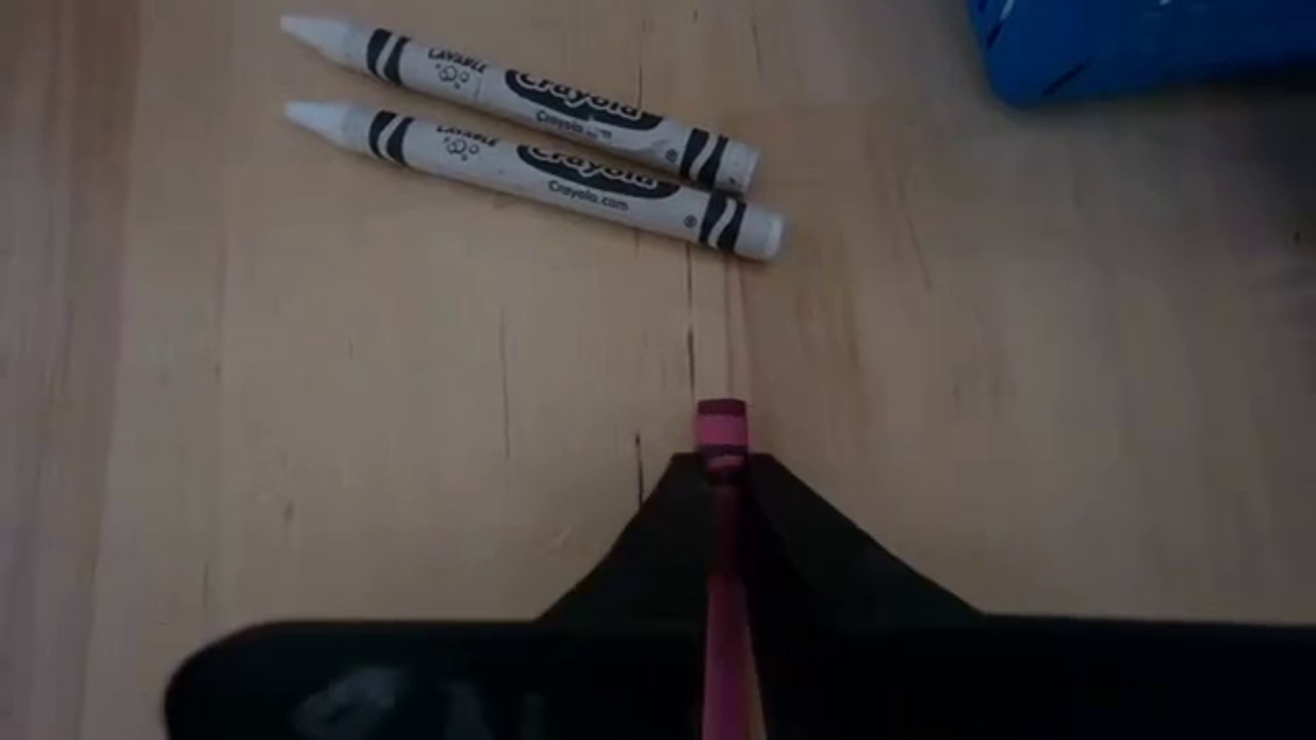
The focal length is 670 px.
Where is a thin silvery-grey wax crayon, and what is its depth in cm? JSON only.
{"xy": [564, 181], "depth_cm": 9.5}
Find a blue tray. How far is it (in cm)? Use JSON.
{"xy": [1072, 50], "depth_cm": 9.9}
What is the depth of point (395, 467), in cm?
9.2
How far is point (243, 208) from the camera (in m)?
0.097
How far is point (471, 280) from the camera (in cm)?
9.6
